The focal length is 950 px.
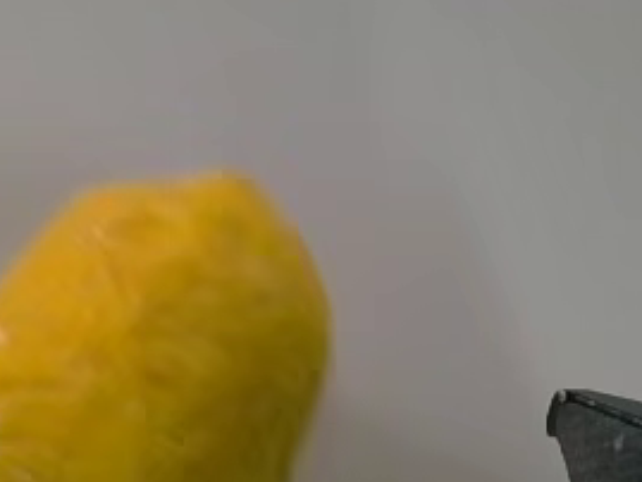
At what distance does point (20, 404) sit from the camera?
0.088 meters

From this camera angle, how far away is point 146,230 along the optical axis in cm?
10.3

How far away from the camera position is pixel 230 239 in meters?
0.106

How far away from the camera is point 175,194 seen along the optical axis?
0.110 meters

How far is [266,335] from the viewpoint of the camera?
0.342 feet
